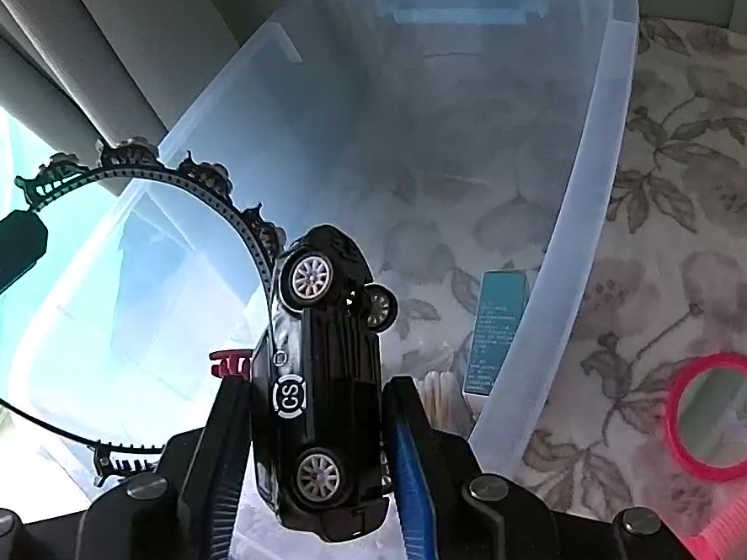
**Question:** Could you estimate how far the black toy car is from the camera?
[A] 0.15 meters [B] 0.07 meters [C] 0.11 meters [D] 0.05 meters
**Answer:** C

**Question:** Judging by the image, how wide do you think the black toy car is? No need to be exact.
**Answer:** 0.03 meters

